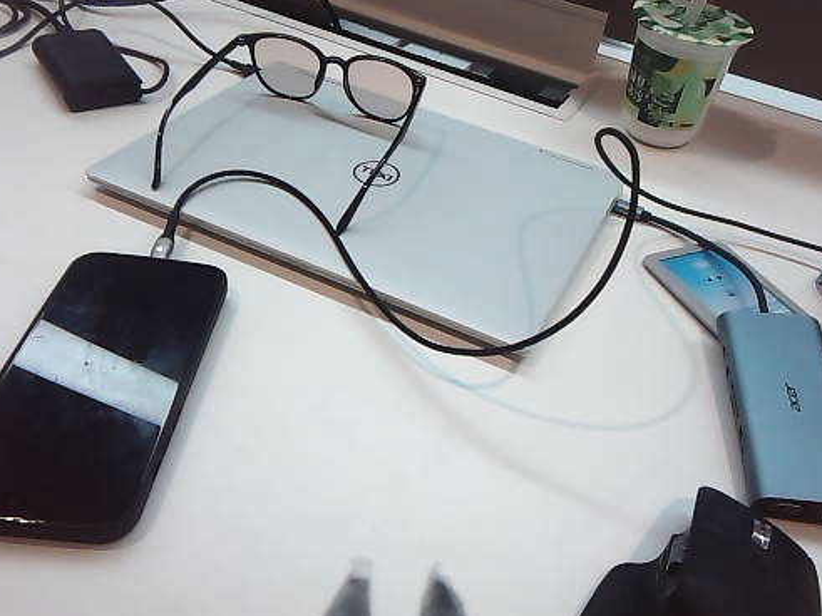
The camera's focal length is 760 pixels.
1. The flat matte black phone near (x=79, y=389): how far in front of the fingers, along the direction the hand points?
20.4cm in the pointing direction.
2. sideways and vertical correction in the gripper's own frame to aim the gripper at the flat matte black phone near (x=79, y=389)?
Go 16.8cm to the left and 13.6cm down.
